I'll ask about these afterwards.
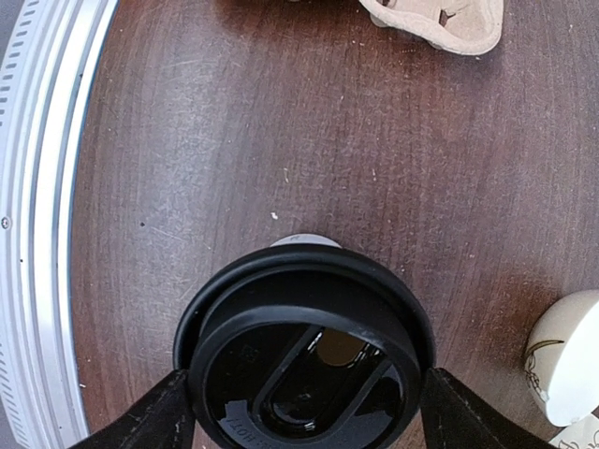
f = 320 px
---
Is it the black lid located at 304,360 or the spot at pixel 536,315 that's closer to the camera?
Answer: The black lid located at 304,360.
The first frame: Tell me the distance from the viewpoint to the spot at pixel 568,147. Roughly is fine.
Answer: 206 millimetres.
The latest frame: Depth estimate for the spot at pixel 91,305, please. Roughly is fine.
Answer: 200 millimetres.
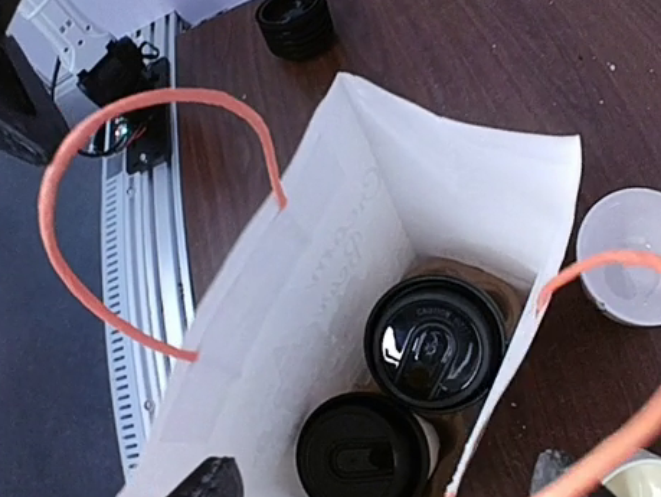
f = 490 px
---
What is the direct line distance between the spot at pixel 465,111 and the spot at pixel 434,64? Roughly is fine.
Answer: 80 millimetres.
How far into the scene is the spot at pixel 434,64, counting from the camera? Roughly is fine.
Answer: 528 millimetres.
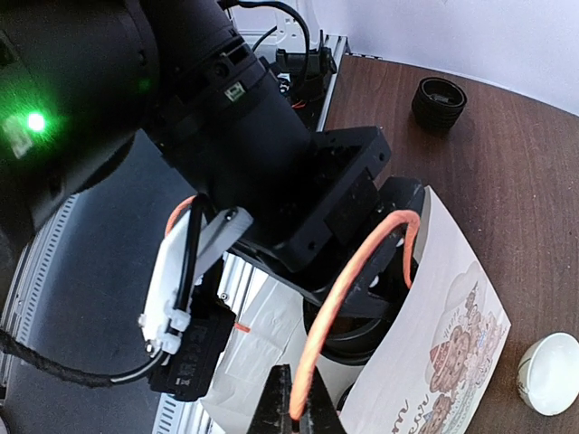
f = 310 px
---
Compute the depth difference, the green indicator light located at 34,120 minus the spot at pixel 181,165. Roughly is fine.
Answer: -70 millimetres.
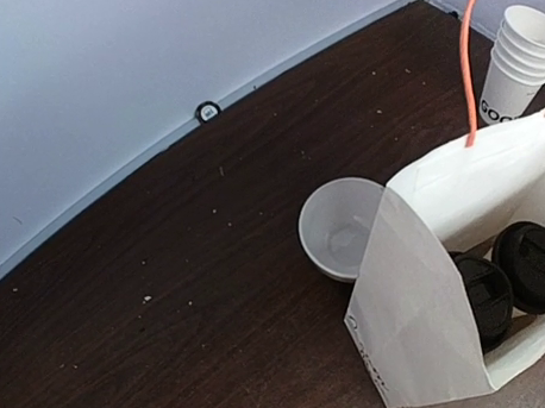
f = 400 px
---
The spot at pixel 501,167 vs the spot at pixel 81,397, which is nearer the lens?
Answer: The spot at pixel 501,167.
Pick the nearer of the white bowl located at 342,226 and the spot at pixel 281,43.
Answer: The white bowl located at 342,226.
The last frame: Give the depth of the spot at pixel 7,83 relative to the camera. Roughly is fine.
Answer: 368 millimetres.
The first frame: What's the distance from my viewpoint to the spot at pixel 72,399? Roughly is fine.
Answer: 206 millimetres.
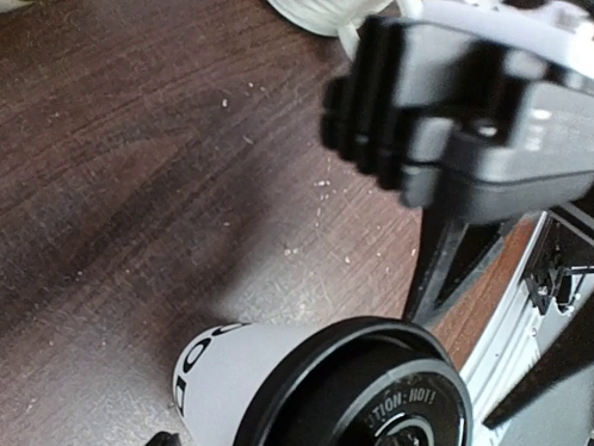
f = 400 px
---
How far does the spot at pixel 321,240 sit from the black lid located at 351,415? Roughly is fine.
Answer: 157 millimetres.
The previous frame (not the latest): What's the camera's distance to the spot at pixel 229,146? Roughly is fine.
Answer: 558 millimetres.
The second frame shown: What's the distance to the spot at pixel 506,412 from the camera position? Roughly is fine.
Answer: 379 millimetres.
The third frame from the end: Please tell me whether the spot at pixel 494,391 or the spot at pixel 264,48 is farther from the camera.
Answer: The spot at pixel 264,48.
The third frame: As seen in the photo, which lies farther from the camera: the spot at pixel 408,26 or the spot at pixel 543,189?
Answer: The spot at pixel 408,26.
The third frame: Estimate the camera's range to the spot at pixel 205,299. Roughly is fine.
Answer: 123 millimetres.
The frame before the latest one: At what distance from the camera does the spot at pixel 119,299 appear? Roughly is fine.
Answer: 456 millimetres.
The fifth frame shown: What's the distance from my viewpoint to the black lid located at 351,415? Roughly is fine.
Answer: 86 millimetres.
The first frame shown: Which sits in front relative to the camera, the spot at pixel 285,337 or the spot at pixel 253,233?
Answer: The spot at pixel 285,337.
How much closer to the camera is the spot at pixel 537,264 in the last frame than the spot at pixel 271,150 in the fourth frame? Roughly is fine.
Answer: 154 millimetres.
